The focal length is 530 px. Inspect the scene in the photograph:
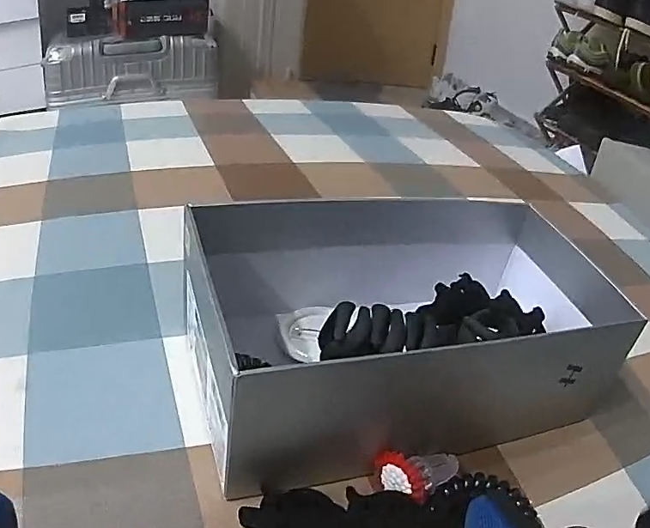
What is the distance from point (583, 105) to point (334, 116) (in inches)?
55.55

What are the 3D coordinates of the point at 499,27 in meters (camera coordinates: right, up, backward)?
(0.778, 1.035, -2.054)

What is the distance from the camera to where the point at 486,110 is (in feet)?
6.57

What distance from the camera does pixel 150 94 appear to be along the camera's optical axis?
1.34 meters

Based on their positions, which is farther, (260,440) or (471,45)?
(471,45)

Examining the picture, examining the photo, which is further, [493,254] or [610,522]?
[493,254]

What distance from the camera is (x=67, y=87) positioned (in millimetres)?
1240

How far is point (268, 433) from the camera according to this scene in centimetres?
15.4

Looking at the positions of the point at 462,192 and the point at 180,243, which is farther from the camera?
the point at 462,192

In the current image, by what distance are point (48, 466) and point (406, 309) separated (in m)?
0.19

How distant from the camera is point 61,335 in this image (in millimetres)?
223

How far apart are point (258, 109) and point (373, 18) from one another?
193.8cm

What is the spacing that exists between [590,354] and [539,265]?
0.265 feet

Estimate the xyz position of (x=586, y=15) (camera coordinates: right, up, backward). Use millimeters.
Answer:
(823, 786, -1363)

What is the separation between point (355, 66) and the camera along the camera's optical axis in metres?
2.30

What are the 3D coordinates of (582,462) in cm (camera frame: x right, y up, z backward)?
(12.3, -8.5, -21.2)

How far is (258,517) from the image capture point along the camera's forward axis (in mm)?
157

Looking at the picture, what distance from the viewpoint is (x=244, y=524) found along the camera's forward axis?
6.26 inches

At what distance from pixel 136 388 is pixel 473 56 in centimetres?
240.3

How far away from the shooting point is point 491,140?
58.6 centimetres

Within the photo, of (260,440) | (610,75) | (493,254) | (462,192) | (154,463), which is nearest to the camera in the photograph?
(260,440)

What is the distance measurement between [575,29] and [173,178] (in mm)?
1761

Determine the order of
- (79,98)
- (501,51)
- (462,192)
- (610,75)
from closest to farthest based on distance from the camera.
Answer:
(462,192)
(79,98)
(610,75)
(501,51)
